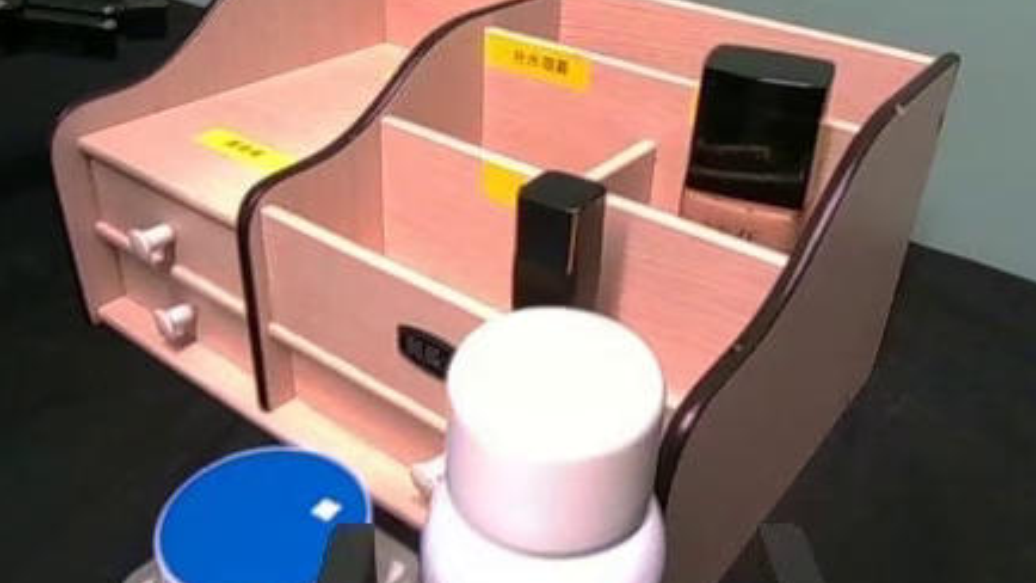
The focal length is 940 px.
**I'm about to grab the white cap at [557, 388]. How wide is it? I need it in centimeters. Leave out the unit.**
3.4

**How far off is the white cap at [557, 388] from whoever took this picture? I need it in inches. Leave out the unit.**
5.9

